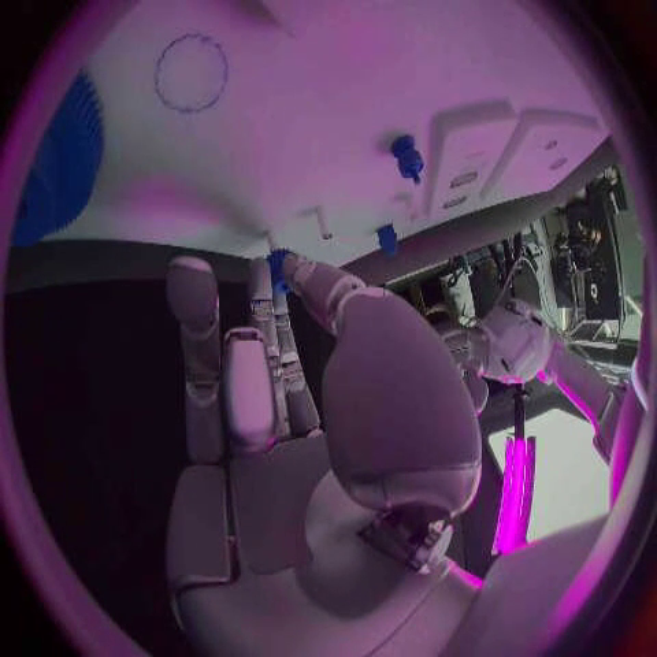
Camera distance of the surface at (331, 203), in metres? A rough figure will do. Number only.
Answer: 0.12
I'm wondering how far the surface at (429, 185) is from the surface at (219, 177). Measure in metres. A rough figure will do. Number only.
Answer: 0.15
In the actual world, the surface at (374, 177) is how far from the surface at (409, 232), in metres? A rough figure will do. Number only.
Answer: 0.14
